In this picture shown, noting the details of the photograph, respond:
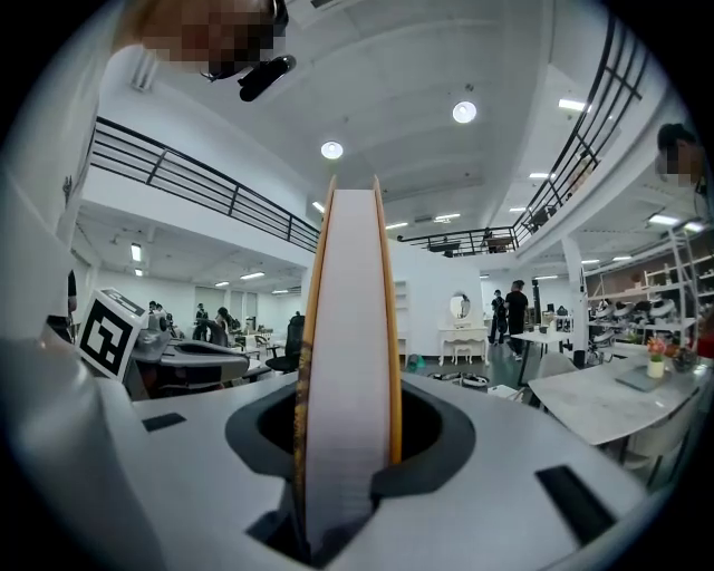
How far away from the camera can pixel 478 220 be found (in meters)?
7.024

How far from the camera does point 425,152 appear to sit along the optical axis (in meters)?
4.144

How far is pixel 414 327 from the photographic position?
12.094ft

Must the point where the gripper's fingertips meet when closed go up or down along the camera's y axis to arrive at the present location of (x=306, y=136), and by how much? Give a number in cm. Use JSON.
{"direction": "up", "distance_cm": 433.3}

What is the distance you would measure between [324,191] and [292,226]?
6.784 ft

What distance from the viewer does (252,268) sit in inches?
172.38

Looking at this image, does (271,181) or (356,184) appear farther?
(356,184)

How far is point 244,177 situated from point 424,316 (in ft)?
16.209

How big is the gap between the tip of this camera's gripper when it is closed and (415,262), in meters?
4.093

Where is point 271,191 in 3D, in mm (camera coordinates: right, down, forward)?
(-1926, -2305, 3458)

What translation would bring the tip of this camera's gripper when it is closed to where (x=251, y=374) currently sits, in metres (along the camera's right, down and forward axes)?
(-0.735, 0.576, 0.946)

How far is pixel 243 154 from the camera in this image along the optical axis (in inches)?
107.26

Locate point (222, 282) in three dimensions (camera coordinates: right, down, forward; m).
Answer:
(-4.854, -0.212, 5.384)

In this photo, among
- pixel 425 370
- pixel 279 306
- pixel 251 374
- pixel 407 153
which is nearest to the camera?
pixel 251 374

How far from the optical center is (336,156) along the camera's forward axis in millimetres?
3458

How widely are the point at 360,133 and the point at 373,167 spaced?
1374 mm

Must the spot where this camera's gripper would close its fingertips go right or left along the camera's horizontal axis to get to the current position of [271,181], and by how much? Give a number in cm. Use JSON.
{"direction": "left", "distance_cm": 195.5}

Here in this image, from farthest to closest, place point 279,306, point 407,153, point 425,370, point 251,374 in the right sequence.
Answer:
point 279,306 > point 407,153 > point 425,370 > point 251,374

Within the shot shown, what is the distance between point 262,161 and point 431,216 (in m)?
7.207

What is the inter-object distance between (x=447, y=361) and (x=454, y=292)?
5.015 ft

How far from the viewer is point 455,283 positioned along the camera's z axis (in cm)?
345.9

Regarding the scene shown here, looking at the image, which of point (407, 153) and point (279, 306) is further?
point (279, 306)

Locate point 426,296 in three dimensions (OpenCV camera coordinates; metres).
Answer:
(1.677, 0.177, 3.659)

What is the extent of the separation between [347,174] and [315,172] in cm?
131.5

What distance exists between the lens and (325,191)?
5169mm

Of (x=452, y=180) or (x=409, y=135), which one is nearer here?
(x=409, y=135)

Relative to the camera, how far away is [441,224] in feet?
25.606
